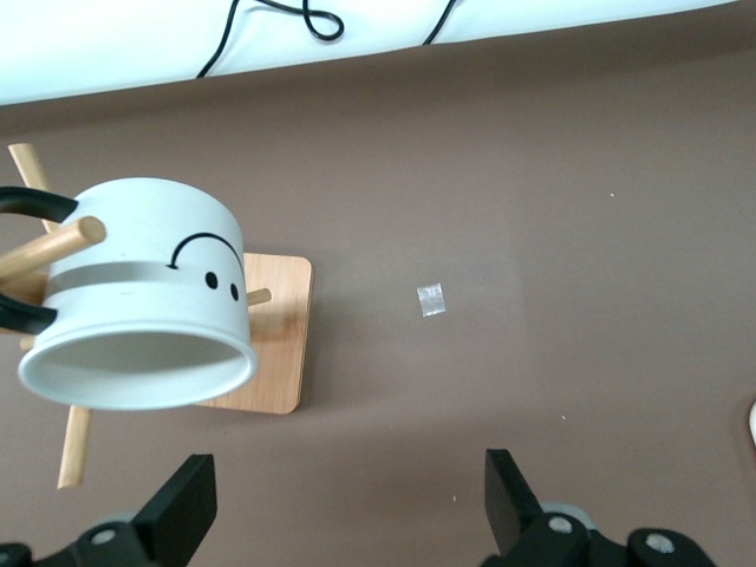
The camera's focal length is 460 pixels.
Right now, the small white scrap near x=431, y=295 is 32.2 centimeters from the gripper tips.
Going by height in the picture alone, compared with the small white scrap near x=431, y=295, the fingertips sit lower.
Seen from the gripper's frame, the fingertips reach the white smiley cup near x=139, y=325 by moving 8.5 centimeters left, 4.6 centimeters up and 1.9 centimeters forward.
